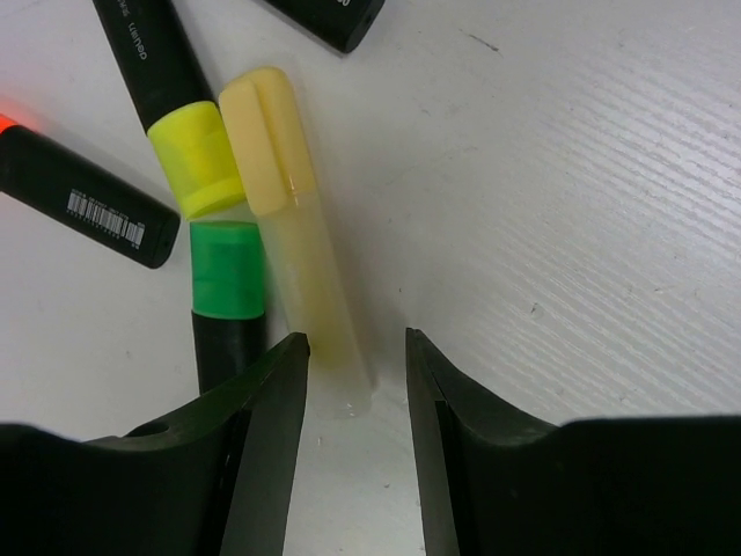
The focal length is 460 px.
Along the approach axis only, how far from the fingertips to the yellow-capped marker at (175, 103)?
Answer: ~5.6 cm
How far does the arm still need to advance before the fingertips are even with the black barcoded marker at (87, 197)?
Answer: ~4.8 cm
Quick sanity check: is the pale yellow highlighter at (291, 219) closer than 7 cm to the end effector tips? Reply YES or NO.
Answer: YES
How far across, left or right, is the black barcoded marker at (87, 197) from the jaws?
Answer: 9.8 cm to the left
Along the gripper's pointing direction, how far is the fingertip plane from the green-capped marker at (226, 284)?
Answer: ~1.7 cm
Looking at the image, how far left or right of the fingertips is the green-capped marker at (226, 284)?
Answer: 4.4 cm to the left
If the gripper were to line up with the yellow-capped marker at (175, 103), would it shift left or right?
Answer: left
